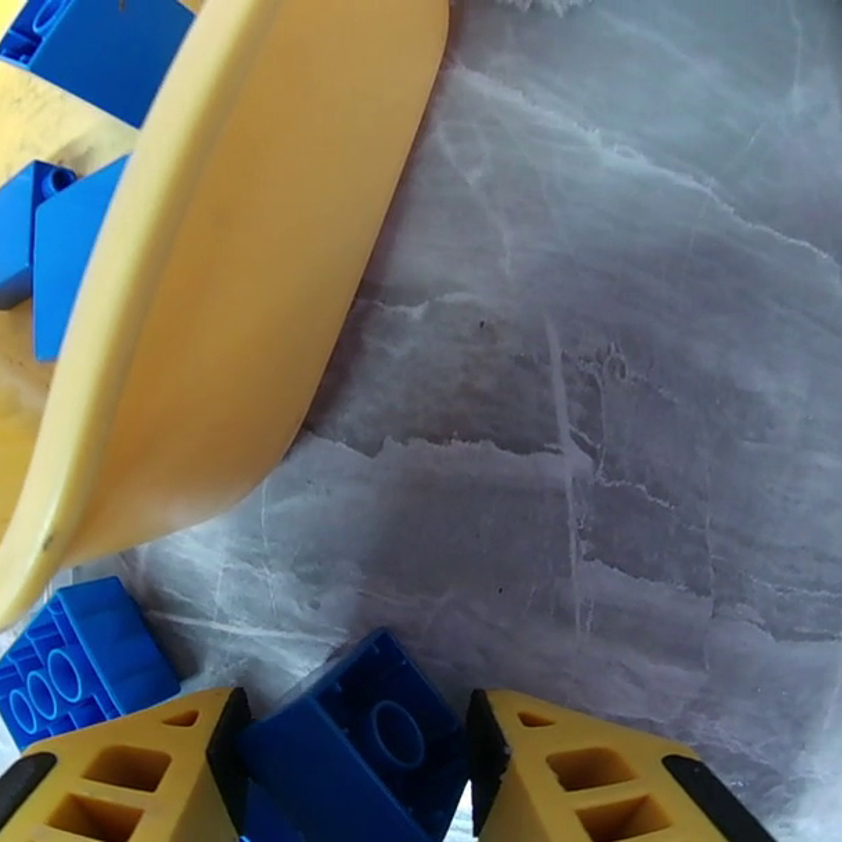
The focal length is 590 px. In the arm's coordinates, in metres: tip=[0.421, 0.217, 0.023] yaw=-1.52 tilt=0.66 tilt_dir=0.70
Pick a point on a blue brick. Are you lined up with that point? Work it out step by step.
Blue brick: pixel (380, 700)
Where the gripper would land if lowered vertically: (367, 715)
Offset right in the picture ≈ 0.003 m
Offset up in the picture ≈ 0.005 m
Picture right, in the arm's axes = (cos(yaw), sin(yaw)) = (cos(-1.52), sin(-1.52)) = (0.051, -0.999)
Picture up, in the arm's axes = (-sin(yaw), cos(yaw)) = (0.999, 0.051)
Move = offset right × picture right + offset up × picture up = 0.003 × (0.051, -0.999) + 0.005 × (0.999, 0.051) = (0.005, -0.003) m
Goal = tip + move = (0.421, 0.217) + (0.005, -0.003) = (0.426, 0.214) m
Length of the move = √(0.005² + (-0.003)²) = 0.006 m
Lined up (within 0.02 m)? 0.006 < 0.02, so yes
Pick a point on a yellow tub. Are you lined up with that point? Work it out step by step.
Yellow tub: pixel (201, 277)
Where the gripper would land if lowered vertically: (367, 715)
Offset right in the picture ≈ 0.001 m
Offset up in the picture ≈ 0.062 m
Picture right, in the arm's axes = (cos(yaw), sin(yaw)) = (cos(-1.52), sin(-1.52)) = (0.051, -0.999)
Picture up, in the arm's axes = (-sin(yaw), cos(yaw)) = (0.999, 0.051)
Move = offset right × picture right + offset up × picture up = 0.001 × (0.051, -0.999) + 0.062 × (0.999, 0.051) = (0.062, 0.002) m
Goal = tip + move = (0.421, 0.217) + (0.062, 0.002) = (0.483, 0.219) m
Length of the move = √(0.062² + 0.002²) = 0.062 m
Lined up (within 0.02 m)? 0.062 ≥ 0.02, so no
